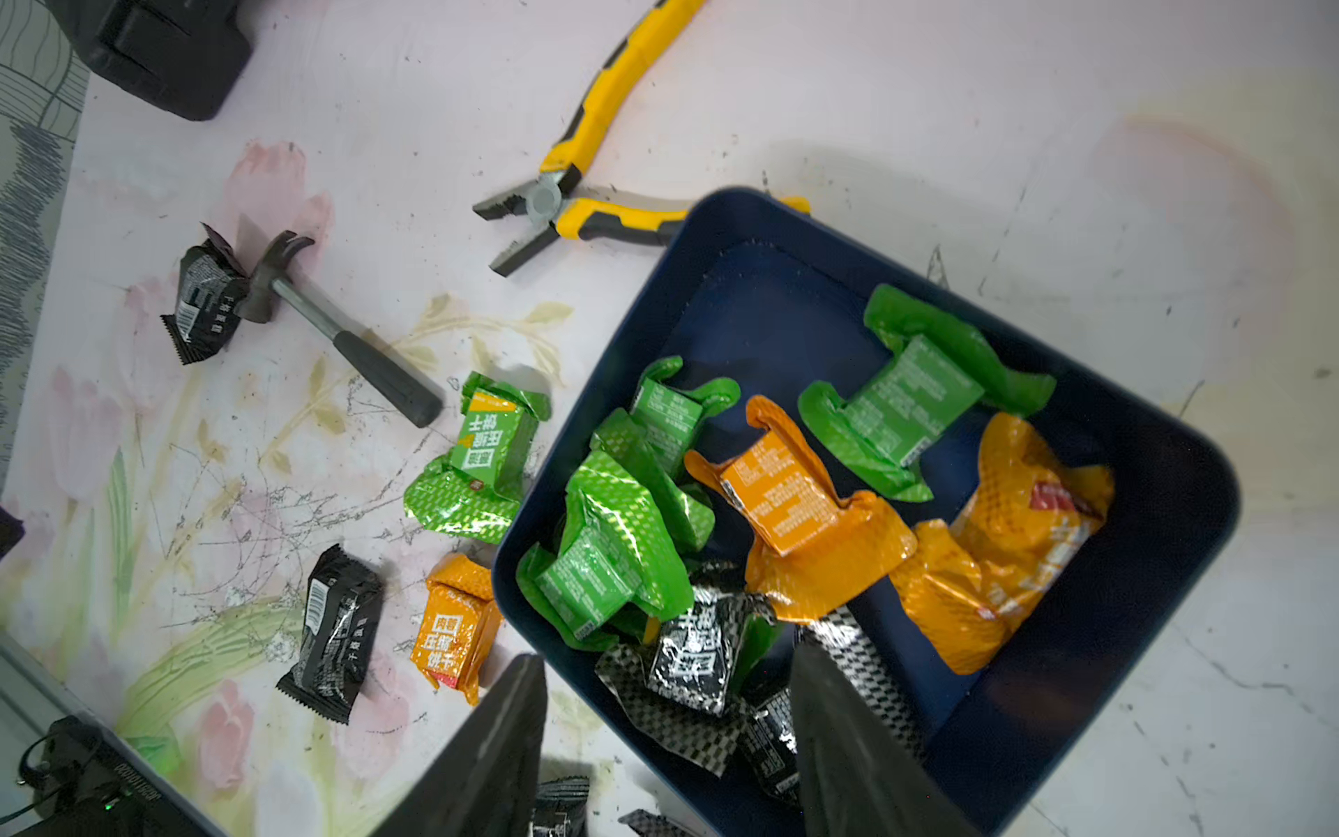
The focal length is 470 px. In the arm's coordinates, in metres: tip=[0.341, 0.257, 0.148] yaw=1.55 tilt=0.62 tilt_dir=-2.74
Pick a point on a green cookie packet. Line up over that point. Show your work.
Green cookie packet: at (462, 498)
Going straight down, the gripper lands at: (734, 567)
Gap right in the image ≈ -0.140 m
Gap up in the image ≈ 0.021 m
Image right, in the arm's axes = (cos(yaw), sin(yaw)) = (cos(1.55), sin(1.55)) = (0.021, 1.000)
Image up, in the arm's axes = (-sin(yaw), cos(yaw)) = (-1.000, 0.021)
Move = gap right × image right + gap up × image up = -0.140 × (0.021, 1.000) + 0.021 × (-1.000, 0.021) = (-0.024, -0.140) m
New position = tip + move = (0.341, 0.257) + (-0.024, -0.140) = (0.317, 0.117) m
Length of the move = √((-0.024)² + (-0.140)²) = 0.142 m
Lined up already (within 0.02 m)? 0.142 ≥ 0.02, so no
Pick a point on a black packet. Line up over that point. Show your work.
Black packet: at (328, 675)
Going straight down, the gripper lands at: (734, 567)
Gap right in the image ≈ -0.234 m
Gap up in the image ≈ -0.076 m
Image right, in the arm's axes = (cos(yaw), sin(yaw)) = (cos(1.55), sin(1.55)) = (0.021, 1.000)
Image up, in the arm's axes = (-sin(yaw), cos(yaw)) = (-1.000, 0.021)
Move = gap right × image right + gap up × image up = -0.234 × (0.021, 1.000) + (-0.076) × (-1.000, 0.021) = (0.071, -0.236) m
New position = tip + move = (0.341, 0.257) + (0.071, -0.236) = (0.412, 0.021) m
Length of the move = √(0.071² + (-0.236)²) = 0.246 m
Lined up already (within 0.02 m)? 0.246 ≥ 0.02, so no
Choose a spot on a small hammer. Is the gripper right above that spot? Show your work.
Small hammer: at (397, 385)
Going straight down, the gripper lands at: (734, 567)
Gap right in the image ≈ -0.195 m
Gap up in the image ≈ 0.079 m
Image right, in the arm's axes = (cos(yaw), sin(yaw)) = (cos(1.55), sin(1.55)) = (0.021, 1.000)
Image up, in the arm's axes = (-sin(yaw), cos(yaw)) = (-1.000, 0.021)
Move = gap right × image right + gap up × image up = -0.195 × (0.021, 1.000) + 0.079 × (-1.000, 0.021) = (-0.083, -0.193) m
New position = tip + move = (0.341, 0.257) + (-0.083, -0.193) = (0.258, 0.064) m
Length of the move = √((-0.083)² + (-0.193)²) = 0.210 m
Lined up (within 0.02 m)? 0.210 ≥ 0.02, so no
